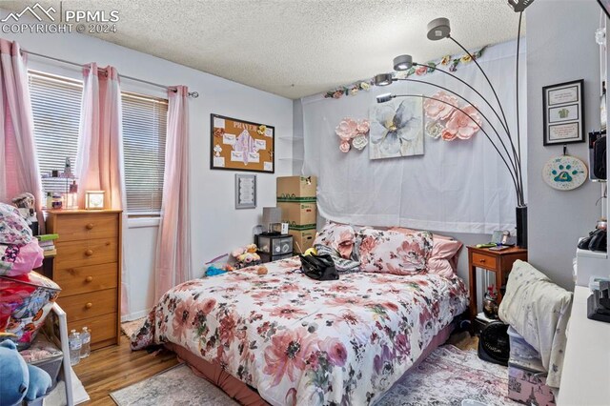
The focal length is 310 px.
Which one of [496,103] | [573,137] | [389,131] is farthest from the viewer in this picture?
[389,131]

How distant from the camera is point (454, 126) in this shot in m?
3.00

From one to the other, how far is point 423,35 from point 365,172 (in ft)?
5.01

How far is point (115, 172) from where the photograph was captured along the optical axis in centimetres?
276

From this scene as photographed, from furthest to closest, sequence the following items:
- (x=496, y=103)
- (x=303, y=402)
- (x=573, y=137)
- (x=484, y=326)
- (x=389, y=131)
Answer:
(x=389, y=131) > (x=496, y=103) > (x=484, y=326) > (x=573, y=137) > (x=303, y=402)

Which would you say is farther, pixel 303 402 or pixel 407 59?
pixel 407 59

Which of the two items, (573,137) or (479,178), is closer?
(573,137)

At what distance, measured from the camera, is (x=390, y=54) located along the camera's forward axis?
10.00 ft

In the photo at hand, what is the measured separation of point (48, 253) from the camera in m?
2.14

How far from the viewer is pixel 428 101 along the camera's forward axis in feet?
10.4

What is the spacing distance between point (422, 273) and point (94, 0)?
336 cm

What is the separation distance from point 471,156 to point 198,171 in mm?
2861

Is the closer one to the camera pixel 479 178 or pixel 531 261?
pixel 531 261

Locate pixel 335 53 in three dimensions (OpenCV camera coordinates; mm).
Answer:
(293, -1457, 3010)

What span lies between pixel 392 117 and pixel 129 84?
2.72 metres

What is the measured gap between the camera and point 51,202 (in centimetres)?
240

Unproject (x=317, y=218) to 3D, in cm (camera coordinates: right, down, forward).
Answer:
(18, 22, 423)

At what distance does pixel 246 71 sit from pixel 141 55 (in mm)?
1046

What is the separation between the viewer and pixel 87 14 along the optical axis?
2.39 meters

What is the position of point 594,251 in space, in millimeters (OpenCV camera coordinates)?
(1367, 227, 1456)

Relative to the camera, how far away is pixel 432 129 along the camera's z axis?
317cm

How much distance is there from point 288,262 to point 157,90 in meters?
2.21

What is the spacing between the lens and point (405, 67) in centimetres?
247
